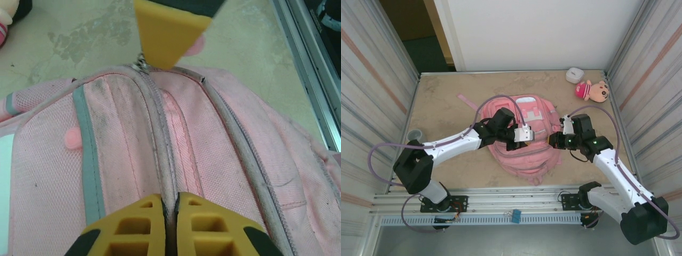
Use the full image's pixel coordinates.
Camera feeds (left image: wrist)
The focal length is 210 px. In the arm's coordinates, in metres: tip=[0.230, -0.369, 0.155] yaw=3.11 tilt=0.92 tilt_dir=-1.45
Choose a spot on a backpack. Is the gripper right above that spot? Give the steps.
Backpack: at (223, 154)
Spot straight below the gripper: (199, 218)
Offset right in the picture ≈ 0.025 m
Offset up in the picture ≈ 0.026 m
Picture right, in the arm's axes = (cos(yaw), sin(yaw)) = (cos(3.11), sin(3.11)) = (-1.000, 0.032)
Picture up, in the arm's axes = (-sin(yaw), cos(yaw)) = (-0.032, -1.000)
Move = offset right · picture right + offset up · picture up = 0.025 · (-1.000, 0.032) + 0.026 · (-0.032, -1.000) = (-0.026, -0.025) m
New position = tip + move = (0.230, -0.369) + (-0.026, -0.025) = (0.204, -0.394) m
Distance to move = √((-0.026)² + (-0.025)²) = 0.036 m
Lined up (within 0.02 m)? 0.036 ≥ 0.02, so no
